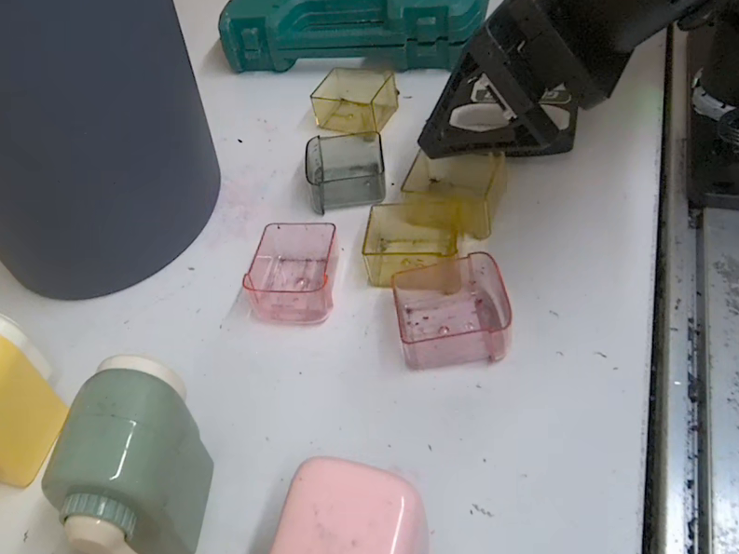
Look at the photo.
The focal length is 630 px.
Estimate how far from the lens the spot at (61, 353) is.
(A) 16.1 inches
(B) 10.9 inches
(A)
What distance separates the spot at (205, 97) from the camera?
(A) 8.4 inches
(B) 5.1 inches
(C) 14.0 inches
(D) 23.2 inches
(D)
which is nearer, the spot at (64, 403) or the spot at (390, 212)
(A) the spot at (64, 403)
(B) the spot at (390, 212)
(A)
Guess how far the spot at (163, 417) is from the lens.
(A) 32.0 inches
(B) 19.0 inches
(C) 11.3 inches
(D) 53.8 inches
(C)
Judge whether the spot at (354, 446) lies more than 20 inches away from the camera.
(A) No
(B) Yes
(A)
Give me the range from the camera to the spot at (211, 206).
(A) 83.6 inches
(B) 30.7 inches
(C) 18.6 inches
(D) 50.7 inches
(C)
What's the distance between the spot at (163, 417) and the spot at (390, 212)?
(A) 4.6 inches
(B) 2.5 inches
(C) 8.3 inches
(C)
